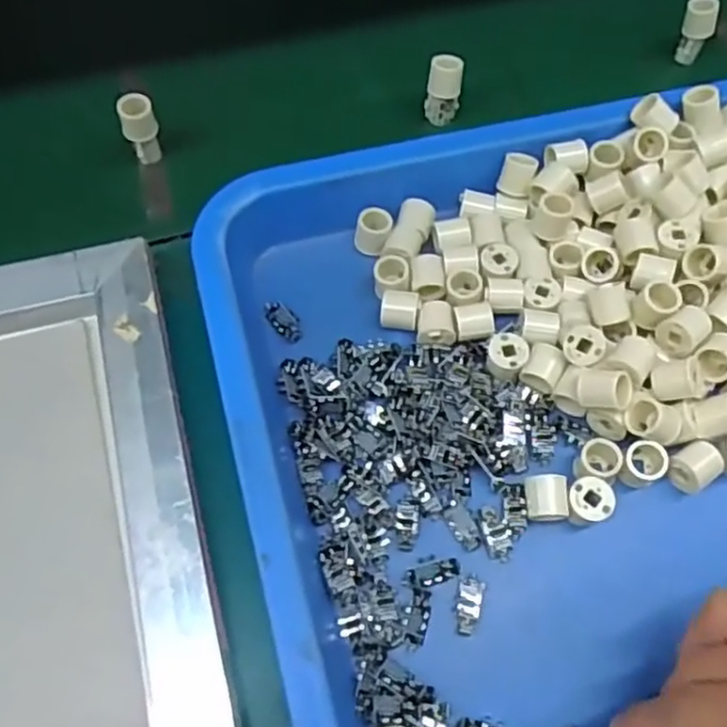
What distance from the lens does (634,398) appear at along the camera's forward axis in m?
0.336

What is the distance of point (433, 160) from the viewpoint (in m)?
0.399

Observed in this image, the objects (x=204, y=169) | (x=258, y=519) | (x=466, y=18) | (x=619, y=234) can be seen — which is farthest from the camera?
(x=466, y=18)

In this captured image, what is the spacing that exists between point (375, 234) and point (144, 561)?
0.678 ft

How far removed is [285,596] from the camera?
0.952ft

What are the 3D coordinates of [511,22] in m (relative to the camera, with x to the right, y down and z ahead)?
(0.112, -0.259, 0.538)

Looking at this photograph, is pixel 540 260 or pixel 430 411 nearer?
pixel 430 411

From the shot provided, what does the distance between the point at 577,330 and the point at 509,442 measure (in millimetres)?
64

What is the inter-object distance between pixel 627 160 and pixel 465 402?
0.170 meters

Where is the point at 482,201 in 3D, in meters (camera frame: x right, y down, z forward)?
(0.067, -0.091, 0.402)

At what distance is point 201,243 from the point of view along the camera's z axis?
0.360 metres

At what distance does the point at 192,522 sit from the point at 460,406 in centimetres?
13.7

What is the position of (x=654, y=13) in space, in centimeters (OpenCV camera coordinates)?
(22.1, -26.6, 54.0)

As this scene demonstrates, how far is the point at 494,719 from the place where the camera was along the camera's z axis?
301mm

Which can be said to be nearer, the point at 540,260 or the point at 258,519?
the point at 258,519

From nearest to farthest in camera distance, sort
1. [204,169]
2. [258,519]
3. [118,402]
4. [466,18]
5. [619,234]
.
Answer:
[258,519]
[118,402]
[619,234]
[204,169]
[466,18]

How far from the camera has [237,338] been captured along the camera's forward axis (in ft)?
1.118

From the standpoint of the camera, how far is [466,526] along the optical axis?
1.091 feet

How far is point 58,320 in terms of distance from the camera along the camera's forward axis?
1.254 ft

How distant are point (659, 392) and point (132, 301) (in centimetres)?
26.4

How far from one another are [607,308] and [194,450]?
0.219 m

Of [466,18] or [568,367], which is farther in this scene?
[466,18]

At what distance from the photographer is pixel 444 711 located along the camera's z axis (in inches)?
11.83
